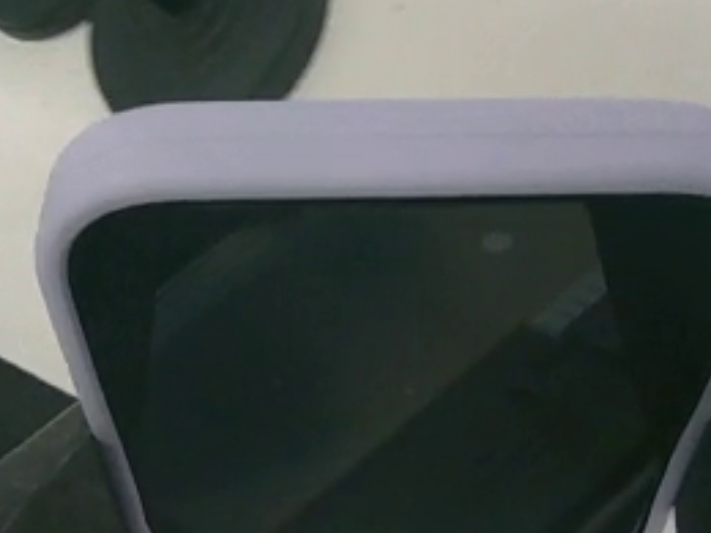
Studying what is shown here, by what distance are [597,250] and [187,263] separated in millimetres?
42

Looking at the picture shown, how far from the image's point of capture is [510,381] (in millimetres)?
124

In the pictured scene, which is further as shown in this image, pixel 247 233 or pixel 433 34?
pixel 433 34

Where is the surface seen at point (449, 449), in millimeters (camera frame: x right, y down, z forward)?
(12, 23, 133)

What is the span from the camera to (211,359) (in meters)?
0.119

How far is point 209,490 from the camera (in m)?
0.136

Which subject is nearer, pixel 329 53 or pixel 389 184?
pixel 389 184

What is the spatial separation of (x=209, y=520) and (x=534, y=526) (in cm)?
4.4

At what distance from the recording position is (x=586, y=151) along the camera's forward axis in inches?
4.01

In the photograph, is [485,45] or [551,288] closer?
[551,288]

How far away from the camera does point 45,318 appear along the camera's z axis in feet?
1.494

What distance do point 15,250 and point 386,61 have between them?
18.9 cm

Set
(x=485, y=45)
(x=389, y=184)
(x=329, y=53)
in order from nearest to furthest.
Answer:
(x=389, y=184) → (x=485, y=45) → (x=329, y=53)

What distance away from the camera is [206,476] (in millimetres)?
134

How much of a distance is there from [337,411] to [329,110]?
3.9 cm

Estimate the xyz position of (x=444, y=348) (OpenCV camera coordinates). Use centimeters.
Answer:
(1.0, 0.9, 12.0)

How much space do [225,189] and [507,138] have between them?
27 mm

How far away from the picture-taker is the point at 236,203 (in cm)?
10.3

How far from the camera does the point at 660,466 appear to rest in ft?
0.446

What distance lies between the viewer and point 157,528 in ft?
0.465

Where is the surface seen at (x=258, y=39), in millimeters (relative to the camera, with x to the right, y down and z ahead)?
(-36, -87, 412)

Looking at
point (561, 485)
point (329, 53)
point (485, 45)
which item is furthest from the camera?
point (329, 53)
